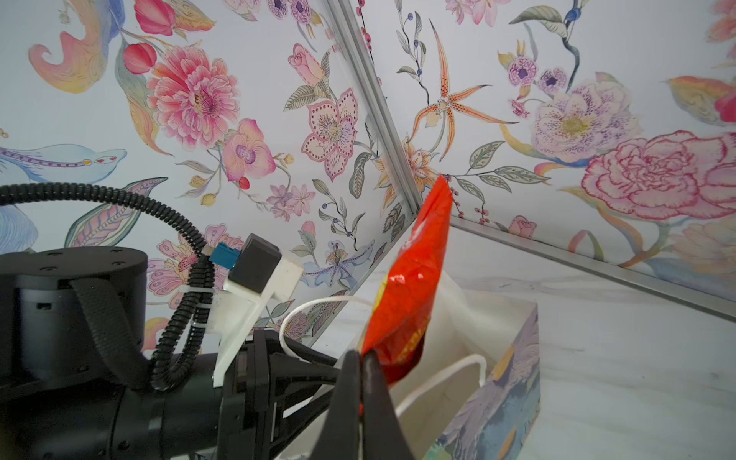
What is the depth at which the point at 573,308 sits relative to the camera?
411mm

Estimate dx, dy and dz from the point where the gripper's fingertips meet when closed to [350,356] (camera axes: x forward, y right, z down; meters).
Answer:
(-0.007, -0.002, -0.006)

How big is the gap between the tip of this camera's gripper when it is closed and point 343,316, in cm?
52.8

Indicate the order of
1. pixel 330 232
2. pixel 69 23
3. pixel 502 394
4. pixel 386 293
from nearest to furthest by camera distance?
pixel 386 293
pixel 502 394
pixel 69 23
pixel 330 232

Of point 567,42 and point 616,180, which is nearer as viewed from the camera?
point 567,42

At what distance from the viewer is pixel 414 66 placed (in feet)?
1.536

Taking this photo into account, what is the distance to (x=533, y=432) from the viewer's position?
34.0 cm

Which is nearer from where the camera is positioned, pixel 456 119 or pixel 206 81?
pixel 206 81

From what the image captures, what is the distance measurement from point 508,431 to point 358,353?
10.82 inches

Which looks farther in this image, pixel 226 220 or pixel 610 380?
pixel 226 220

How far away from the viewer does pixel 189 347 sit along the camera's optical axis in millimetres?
178

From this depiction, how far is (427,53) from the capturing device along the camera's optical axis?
436 millimetres

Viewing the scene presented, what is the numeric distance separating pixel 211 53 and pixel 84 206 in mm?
267

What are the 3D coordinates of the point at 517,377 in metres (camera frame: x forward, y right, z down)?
(0.222, 0.138, 0.129)

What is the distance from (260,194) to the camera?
1.600 ft

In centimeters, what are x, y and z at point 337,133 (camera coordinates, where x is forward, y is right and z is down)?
(55.3, -4.6, -17.0)

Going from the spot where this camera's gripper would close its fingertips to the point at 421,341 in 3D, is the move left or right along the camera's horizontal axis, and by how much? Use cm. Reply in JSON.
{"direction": "right", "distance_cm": 2.6}

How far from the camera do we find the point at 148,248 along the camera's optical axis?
40.2cm

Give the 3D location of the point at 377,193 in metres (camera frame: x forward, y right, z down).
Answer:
(0.671, 0.050, -0.060)

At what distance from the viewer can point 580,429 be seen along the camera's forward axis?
1.062 ft

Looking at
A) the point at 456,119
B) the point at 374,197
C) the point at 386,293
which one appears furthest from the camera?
the point at 374,197

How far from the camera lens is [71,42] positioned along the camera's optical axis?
12.01 inches

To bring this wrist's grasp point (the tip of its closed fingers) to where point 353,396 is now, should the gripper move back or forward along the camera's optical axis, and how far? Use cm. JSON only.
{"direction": "back", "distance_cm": 2.4}

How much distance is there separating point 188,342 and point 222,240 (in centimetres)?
31.7

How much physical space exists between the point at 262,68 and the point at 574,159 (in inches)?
20.32

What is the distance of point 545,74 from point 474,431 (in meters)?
0.399

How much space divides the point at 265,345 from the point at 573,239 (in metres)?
0.544
